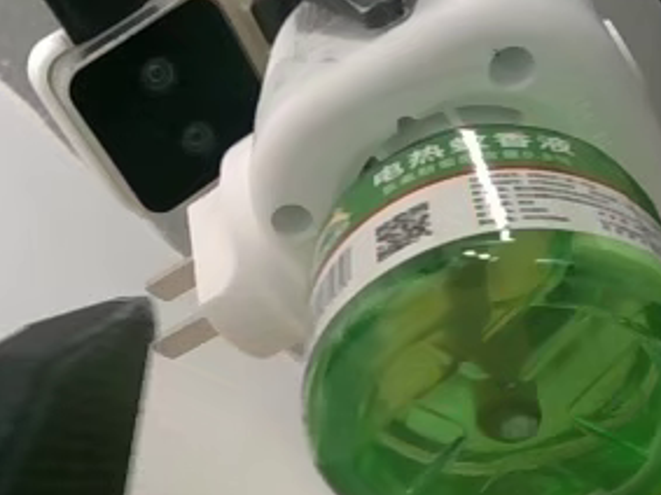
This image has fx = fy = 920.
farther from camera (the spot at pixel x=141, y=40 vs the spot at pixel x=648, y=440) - The spot at pixel x=141, y=40
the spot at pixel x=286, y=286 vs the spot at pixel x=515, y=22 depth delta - 2.0 centimeters
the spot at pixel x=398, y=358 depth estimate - 10.0 centimeters
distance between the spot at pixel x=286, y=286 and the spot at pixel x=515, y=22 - 4.8 centimeters
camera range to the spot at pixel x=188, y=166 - 22.3 centimeters
